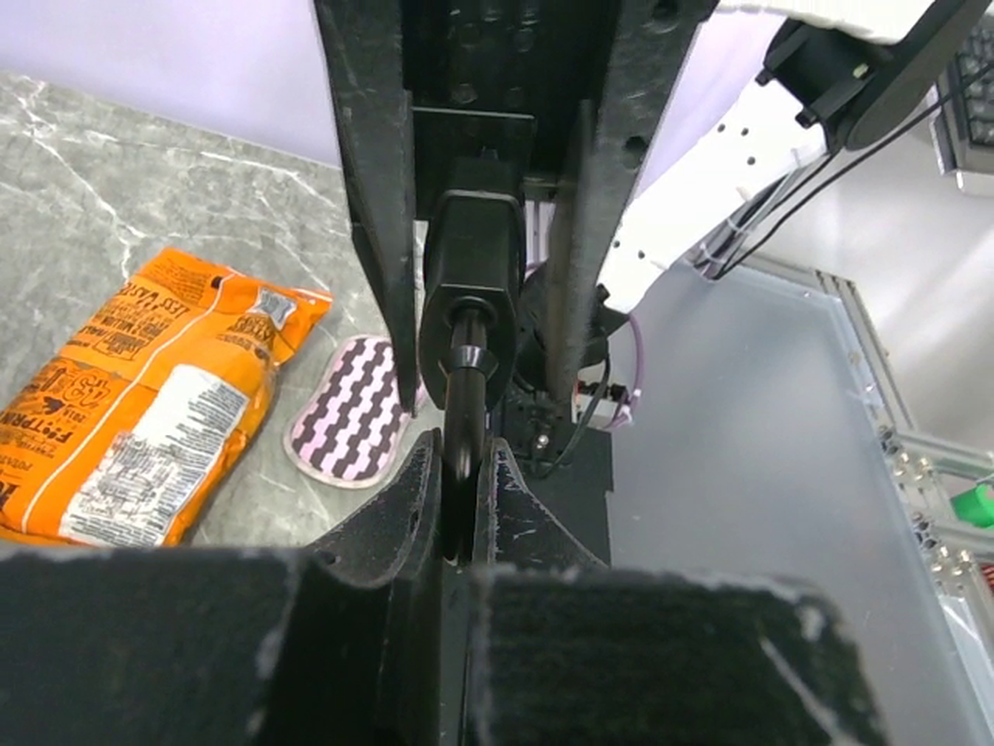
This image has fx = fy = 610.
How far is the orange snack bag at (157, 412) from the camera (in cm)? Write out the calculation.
True size ~ 16.0 cm
Endpoints: (64, 346), (231, 465)
Size in the image = sqrt((231 - 64)**2 + (465 - 346)**2) = 205 px
Depth = focal length * true size / size in the image = 610 * 16.0 / 205 = 47.6 cm
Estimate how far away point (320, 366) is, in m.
0.56
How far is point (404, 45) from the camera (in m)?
0.16
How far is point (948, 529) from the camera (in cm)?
67.2
